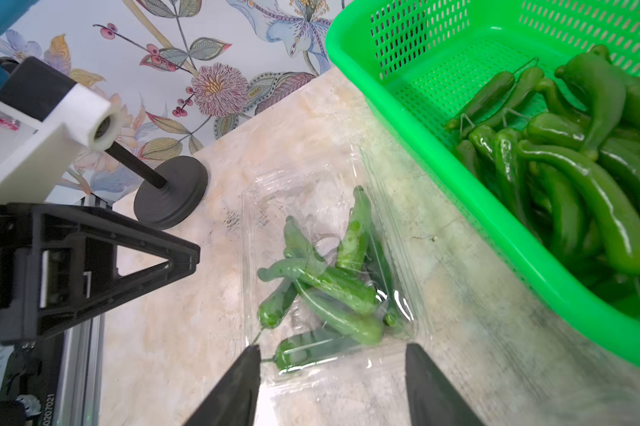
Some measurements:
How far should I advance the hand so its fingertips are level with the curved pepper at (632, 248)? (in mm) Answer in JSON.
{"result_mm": 59}

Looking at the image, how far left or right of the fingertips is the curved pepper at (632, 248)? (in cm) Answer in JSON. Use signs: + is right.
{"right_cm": 16.8}

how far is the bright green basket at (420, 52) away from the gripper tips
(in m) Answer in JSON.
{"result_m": 0.367}

